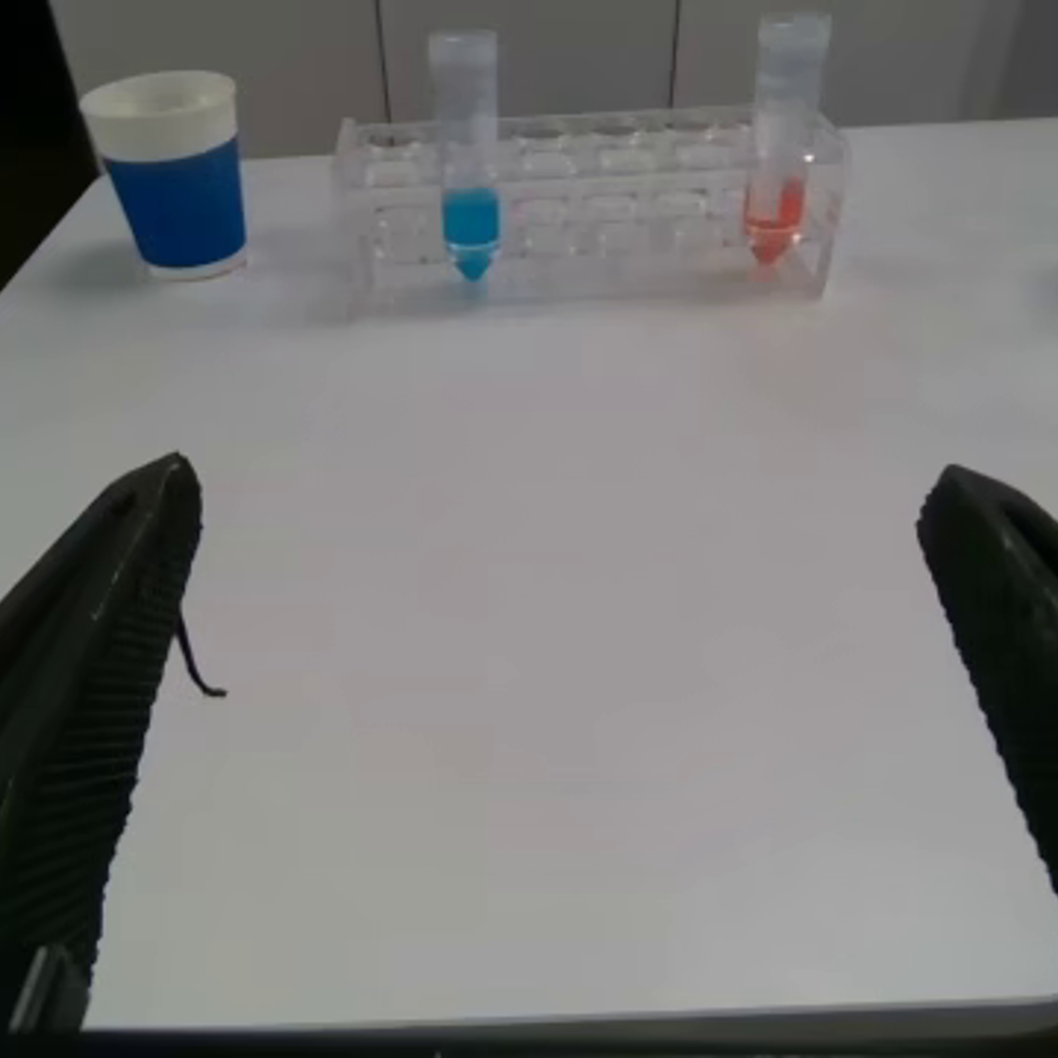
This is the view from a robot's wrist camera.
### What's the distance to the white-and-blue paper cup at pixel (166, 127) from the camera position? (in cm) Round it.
46 cm

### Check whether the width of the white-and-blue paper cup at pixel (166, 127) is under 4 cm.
no

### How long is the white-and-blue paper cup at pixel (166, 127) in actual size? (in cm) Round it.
10 cm

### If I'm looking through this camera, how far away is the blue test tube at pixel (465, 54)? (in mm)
418 mm

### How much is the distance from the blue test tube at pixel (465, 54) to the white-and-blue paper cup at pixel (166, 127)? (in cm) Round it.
15 cm

